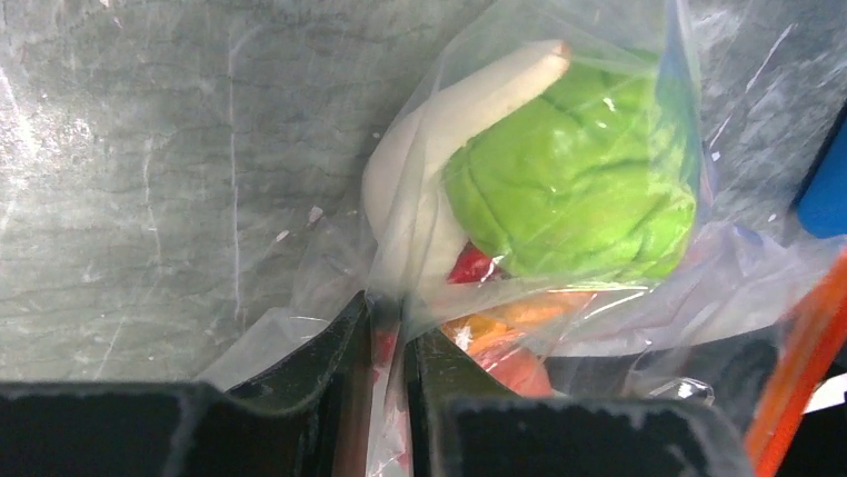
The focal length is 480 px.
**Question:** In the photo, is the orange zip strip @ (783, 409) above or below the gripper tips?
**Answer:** below

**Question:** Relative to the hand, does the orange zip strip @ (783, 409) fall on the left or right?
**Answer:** right

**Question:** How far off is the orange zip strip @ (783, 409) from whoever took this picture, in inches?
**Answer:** 6.7

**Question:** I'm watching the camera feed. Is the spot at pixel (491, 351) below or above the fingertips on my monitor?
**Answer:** below

